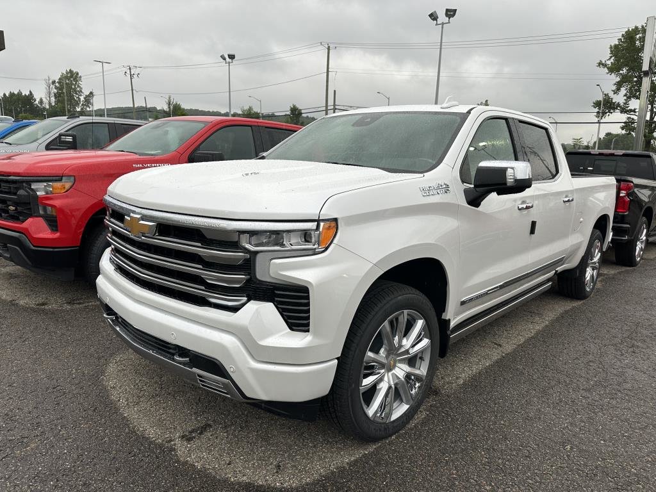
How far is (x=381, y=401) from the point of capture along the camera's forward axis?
2.47 m

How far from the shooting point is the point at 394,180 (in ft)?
7.97

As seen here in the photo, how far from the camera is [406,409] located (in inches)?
103

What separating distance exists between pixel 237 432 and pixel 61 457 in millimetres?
842

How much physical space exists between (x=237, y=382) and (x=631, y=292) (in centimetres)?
537

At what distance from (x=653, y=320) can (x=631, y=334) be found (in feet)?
2.03

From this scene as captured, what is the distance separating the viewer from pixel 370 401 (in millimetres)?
2469

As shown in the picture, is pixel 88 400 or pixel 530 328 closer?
pixel 88 400

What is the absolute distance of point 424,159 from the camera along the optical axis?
286cm

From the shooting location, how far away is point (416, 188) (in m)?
2.48

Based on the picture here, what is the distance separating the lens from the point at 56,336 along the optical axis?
12.2 feet

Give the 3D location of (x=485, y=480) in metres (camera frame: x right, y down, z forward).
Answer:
(0.74, 1.11, 2.26)

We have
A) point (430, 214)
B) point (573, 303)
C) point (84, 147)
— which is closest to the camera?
point (430, 214)

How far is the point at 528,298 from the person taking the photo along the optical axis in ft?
12.7

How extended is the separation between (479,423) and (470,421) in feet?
0.16

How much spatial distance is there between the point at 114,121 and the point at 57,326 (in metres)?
5.02

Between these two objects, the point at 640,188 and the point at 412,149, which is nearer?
the point at 412,149

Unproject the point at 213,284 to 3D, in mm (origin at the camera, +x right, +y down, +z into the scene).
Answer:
(-508, 171, 2117)

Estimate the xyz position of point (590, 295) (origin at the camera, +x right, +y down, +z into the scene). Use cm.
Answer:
(298, 56, 543)

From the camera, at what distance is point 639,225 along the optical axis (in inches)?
269

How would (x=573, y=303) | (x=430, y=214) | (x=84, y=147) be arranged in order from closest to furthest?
(x=430, y=214)
(x=573, y=303)
(x=84, y=147)

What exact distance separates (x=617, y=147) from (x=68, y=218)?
39.1 metres

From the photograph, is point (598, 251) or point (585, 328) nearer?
point (585, 328)
